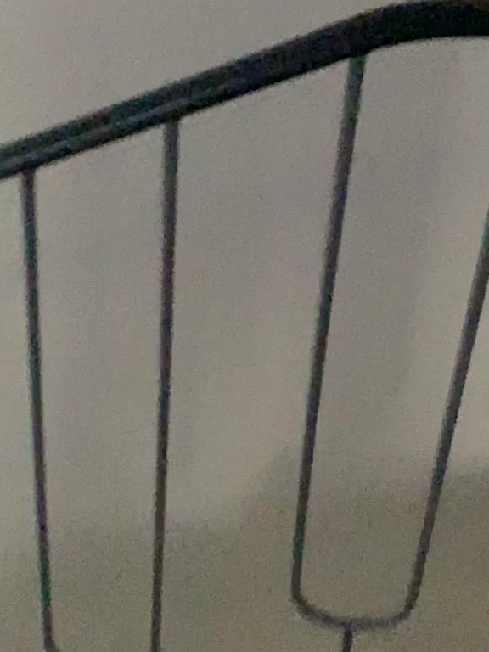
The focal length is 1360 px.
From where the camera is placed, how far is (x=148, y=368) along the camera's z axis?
1965mm

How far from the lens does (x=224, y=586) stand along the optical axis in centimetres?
228

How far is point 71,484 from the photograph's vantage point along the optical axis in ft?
6.96

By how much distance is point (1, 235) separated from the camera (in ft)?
5.95

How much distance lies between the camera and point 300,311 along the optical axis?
189 centimetres

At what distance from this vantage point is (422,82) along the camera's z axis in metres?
1.68

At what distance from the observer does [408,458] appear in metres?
2.06

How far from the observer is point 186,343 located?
6.35ft
